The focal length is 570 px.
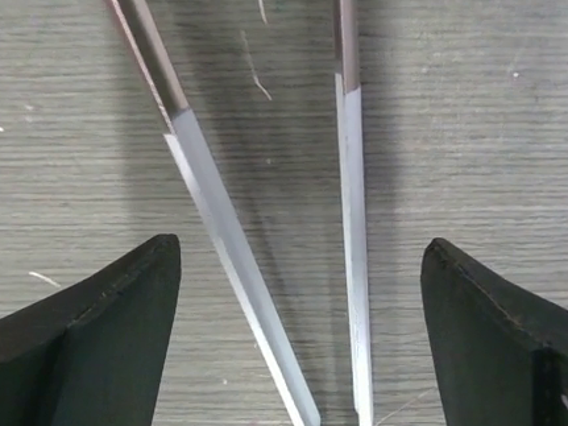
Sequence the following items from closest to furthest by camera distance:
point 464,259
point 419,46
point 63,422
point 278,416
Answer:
point 63,422, point 464,259, point 419,46, point 278,416

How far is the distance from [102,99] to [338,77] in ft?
0.221

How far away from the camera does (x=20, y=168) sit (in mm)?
172

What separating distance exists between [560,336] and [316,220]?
4.06 inches

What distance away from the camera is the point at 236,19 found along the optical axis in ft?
0.500

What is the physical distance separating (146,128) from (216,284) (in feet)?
0.182

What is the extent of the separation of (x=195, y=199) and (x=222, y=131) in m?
0.022

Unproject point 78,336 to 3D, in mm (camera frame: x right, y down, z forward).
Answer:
(-31, 18, 88)

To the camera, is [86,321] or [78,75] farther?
[78,75]

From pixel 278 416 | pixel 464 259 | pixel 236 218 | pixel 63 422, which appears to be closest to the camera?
pixel 63 422

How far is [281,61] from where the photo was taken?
15.7 centimetres

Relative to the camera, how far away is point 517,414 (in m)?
0.081

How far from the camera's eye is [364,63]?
0.157m

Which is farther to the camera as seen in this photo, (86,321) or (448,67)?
(448,67)

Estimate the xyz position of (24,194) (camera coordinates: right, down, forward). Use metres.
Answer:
(-0.079, -0.006, 0.176)

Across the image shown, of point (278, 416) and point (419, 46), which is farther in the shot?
point (278, 416)

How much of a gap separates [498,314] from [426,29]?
91mm

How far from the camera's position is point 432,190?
17.3 centimetres

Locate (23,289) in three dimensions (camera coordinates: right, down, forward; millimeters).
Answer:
(-85, 25, 191)

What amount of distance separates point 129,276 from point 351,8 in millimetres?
91

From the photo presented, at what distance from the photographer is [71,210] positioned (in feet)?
0.585

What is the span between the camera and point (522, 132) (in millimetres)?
165

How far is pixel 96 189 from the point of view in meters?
0.175
